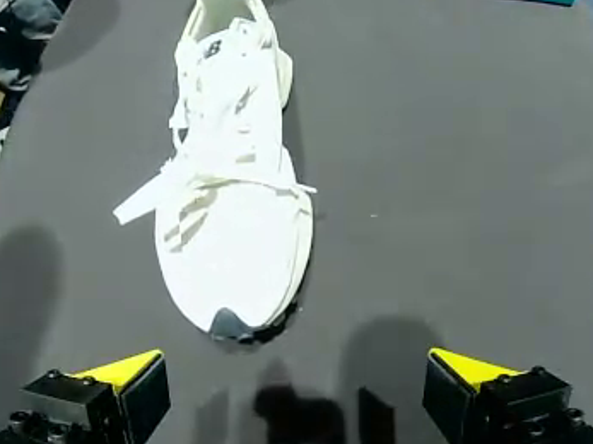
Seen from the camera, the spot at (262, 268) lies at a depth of 0.21 meters.
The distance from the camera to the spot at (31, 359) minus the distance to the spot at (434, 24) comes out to -0.14 meters.
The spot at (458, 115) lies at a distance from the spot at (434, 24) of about 0.16 meters.
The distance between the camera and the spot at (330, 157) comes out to 0.30 meters.
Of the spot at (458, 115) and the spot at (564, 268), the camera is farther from the spot at (458, 115).
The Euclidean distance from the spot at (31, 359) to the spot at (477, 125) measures 0.45 meters.
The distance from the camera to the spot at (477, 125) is 0.30 meters.
